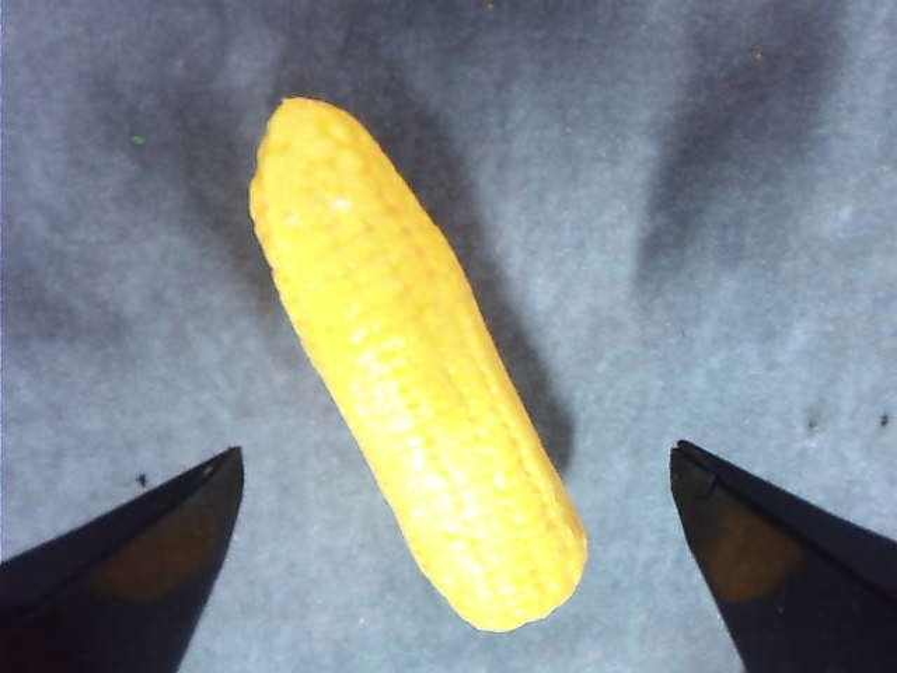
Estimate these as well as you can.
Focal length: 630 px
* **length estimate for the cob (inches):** 5.1
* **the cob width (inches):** 1.5
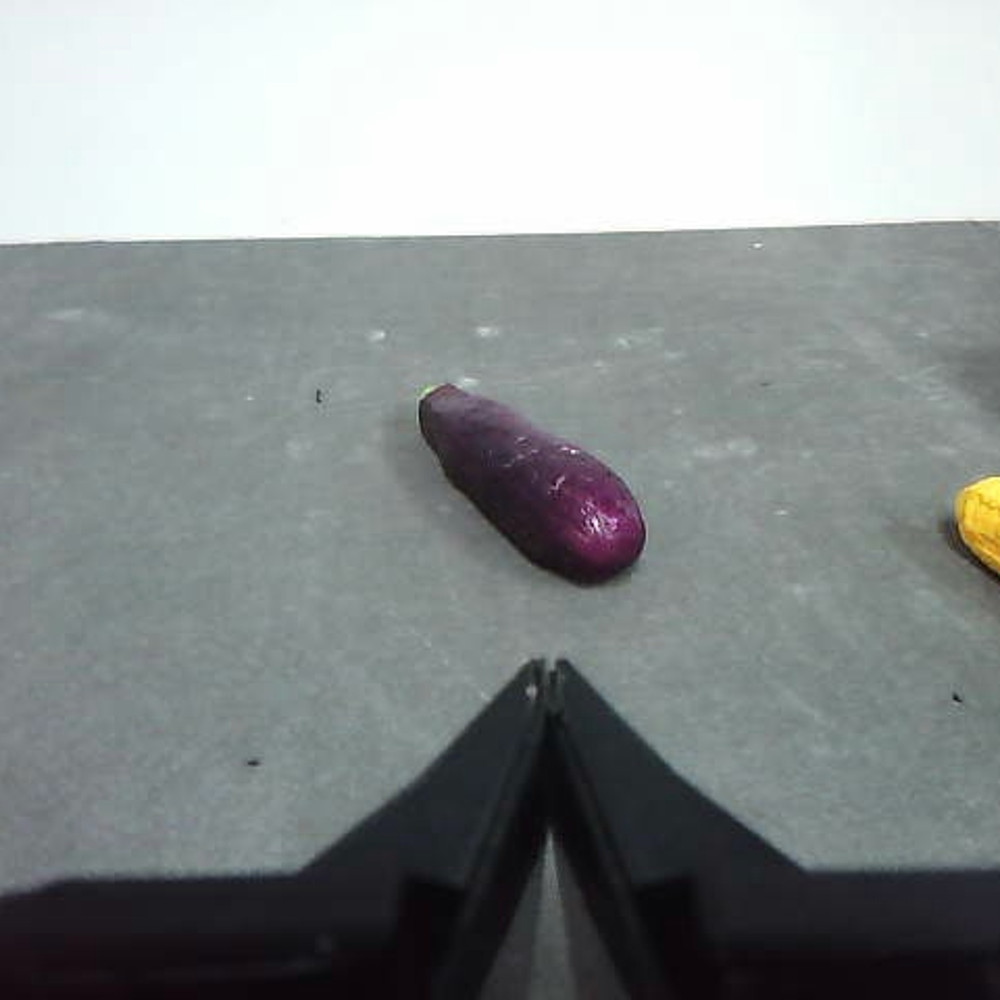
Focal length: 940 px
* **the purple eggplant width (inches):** 1.7
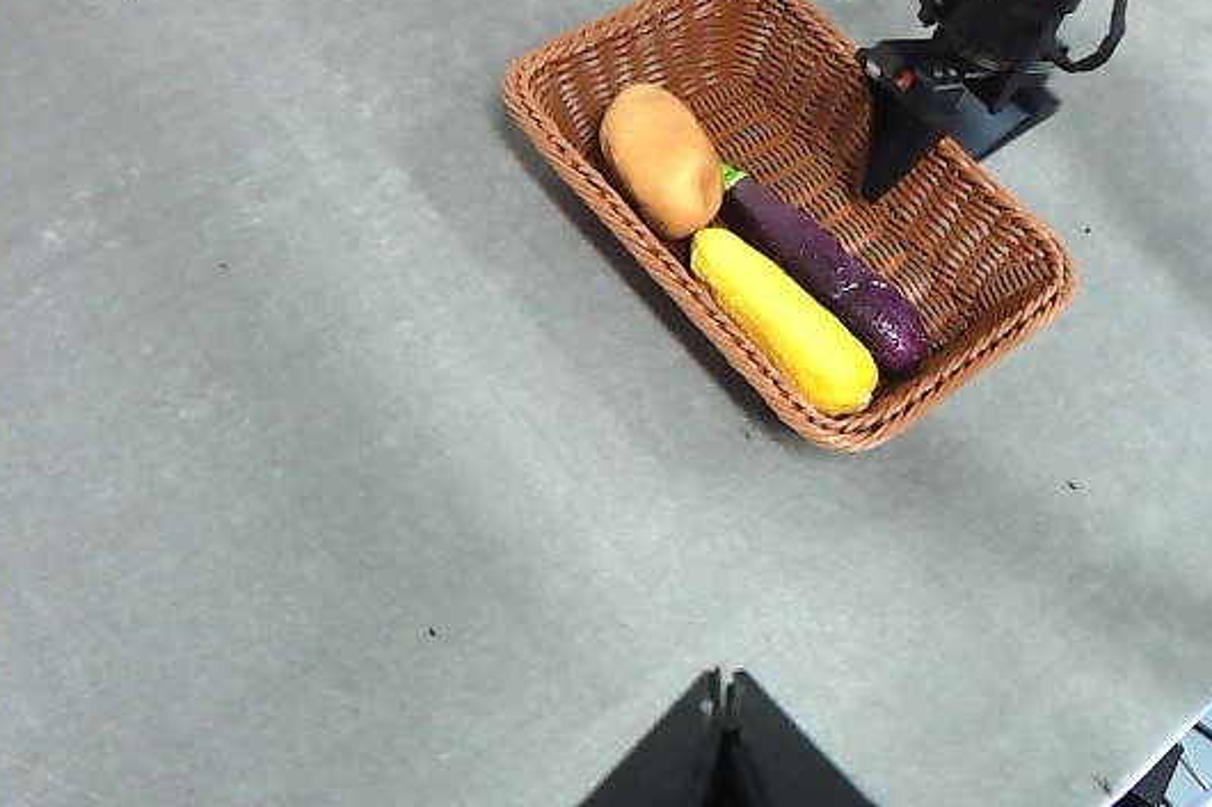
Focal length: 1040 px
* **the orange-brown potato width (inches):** 2.2
